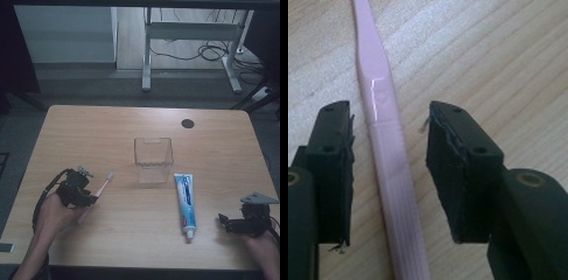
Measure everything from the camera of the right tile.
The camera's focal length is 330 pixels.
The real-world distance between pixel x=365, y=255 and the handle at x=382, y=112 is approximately 56 millimeters.
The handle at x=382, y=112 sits 130 millimeters from the camera.
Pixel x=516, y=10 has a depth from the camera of 153 millimeters.
